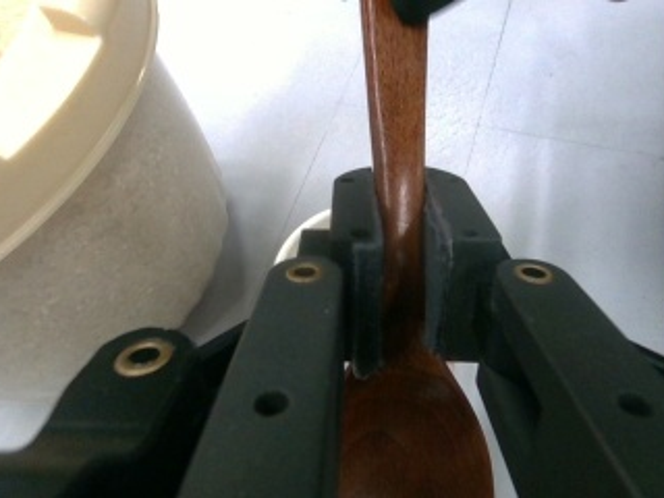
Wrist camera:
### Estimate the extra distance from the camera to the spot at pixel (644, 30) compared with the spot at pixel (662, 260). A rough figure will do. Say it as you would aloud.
three inches

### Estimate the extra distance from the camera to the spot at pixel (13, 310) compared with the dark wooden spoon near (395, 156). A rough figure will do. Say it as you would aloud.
two inches

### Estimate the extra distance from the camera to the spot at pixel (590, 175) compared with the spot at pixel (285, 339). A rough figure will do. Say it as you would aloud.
seven inches

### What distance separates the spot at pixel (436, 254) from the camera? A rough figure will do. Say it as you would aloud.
four inches

